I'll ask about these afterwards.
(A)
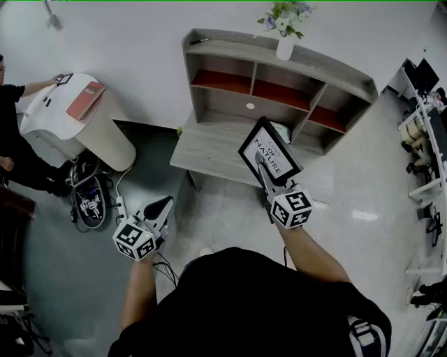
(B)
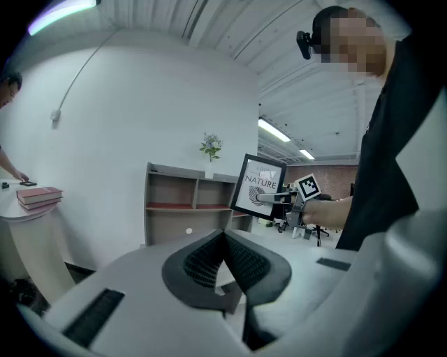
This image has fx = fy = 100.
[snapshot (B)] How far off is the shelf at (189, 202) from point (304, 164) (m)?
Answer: They're about 5.447 metres apart.
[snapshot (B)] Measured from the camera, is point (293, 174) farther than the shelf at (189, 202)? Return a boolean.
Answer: True
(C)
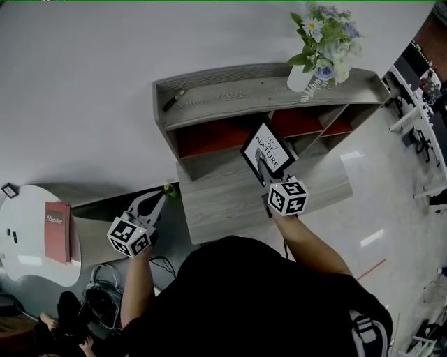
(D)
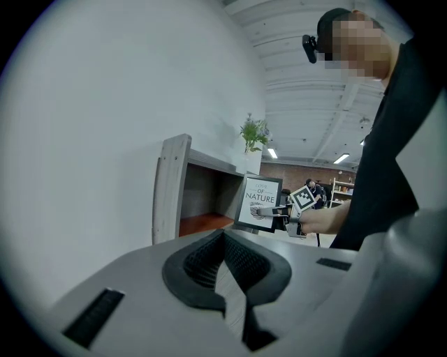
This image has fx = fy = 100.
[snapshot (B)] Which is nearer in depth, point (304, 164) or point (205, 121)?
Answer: point (205, 121)
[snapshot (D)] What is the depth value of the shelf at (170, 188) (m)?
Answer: Estimated at 0.229 metres.
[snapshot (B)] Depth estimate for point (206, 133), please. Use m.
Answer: 0.825 metres or so.
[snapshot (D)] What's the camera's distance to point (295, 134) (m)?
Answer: The depth is 2.532 metres.
